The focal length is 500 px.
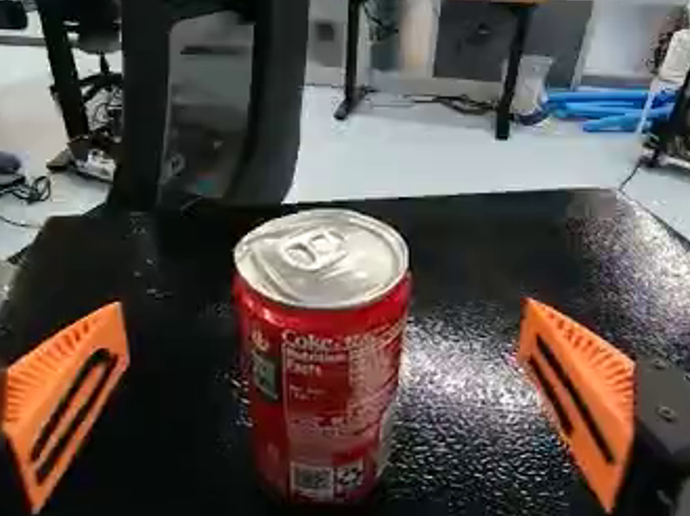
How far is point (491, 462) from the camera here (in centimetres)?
22.9

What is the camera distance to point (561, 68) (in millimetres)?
2911

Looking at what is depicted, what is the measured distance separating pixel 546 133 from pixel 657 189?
2.255ft

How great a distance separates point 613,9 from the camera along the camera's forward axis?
2649mm

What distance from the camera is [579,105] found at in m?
2.84

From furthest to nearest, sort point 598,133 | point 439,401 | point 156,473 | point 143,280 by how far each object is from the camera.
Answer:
point 598,133
point 143,280
point 439,401
point 156,473

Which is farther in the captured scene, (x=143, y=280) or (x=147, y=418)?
(x=143, y=280)

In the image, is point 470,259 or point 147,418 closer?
point 147,418

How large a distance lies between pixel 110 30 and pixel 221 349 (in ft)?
9.49

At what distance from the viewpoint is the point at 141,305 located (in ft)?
0.97

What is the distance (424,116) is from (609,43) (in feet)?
3.54

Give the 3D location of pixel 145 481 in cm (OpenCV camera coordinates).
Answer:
(-8.2, 9.1, 21.1)

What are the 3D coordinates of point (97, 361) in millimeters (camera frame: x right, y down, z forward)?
(-80, 33, 162)

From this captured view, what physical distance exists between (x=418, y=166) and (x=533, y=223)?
6.691 feet

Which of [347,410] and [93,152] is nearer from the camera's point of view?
[347,410]

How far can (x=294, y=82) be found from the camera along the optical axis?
552mm

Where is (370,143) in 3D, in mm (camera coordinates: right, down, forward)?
(128, -597, 2584)

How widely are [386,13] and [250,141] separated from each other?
2.84 metres

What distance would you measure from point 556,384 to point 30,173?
2.52 metres

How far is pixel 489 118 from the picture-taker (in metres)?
2.94

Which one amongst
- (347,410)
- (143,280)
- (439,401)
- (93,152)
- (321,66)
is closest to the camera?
(347,410)

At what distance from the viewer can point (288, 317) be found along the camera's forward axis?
0.15 meters

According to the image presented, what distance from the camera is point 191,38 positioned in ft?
1.44
